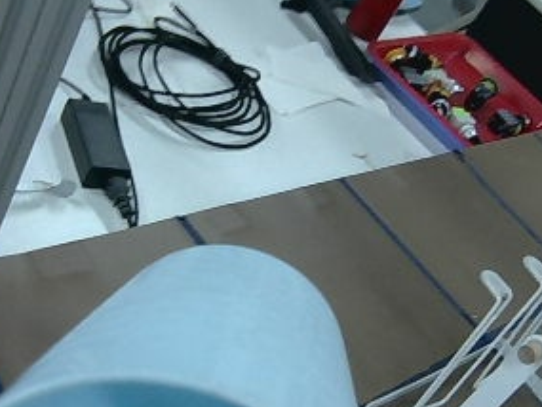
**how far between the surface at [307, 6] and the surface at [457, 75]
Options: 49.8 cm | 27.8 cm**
27.8 cm

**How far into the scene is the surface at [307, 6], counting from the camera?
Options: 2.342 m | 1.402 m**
1.402 m

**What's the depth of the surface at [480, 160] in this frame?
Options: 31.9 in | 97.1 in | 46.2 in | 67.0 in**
46.2 in

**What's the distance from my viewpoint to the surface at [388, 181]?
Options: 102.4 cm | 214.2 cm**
102.4 cm

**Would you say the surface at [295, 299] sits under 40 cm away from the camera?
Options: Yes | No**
Yes

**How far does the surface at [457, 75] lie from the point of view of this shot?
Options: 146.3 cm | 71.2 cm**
146.3 cm

